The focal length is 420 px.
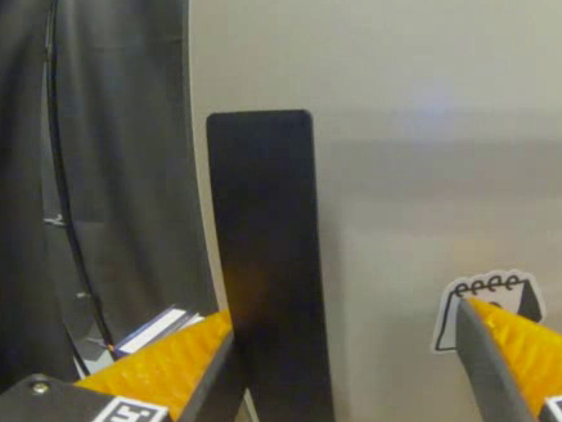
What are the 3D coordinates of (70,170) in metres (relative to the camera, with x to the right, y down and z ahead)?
(-0.427, -0.074, 0.773)

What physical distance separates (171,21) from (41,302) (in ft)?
2.261

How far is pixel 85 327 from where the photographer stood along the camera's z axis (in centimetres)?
86.8

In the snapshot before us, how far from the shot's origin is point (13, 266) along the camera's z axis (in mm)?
723

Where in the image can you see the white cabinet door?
(557, 115)

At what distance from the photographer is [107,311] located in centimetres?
84.1

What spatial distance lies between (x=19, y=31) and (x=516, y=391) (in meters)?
0.923

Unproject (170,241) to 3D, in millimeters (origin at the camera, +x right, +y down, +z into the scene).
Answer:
(-200, 66, 744)

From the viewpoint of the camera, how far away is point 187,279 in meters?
0.756

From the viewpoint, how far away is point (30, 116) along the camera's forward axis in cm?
71.9

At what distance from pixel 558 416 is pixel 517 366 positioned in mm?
33

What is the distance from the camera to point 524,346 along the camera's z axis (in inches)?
4.16

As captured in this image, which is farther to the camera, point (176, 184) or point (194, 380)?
point (176, 184)

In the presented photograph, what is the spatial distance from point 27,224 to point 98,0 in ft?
1.703

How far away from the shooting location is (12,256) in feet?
2.371

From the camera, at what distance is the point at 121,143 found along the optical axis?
2.384 ft

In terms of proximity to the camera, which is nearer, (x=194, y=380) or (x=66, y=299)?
(x=194, y=380)
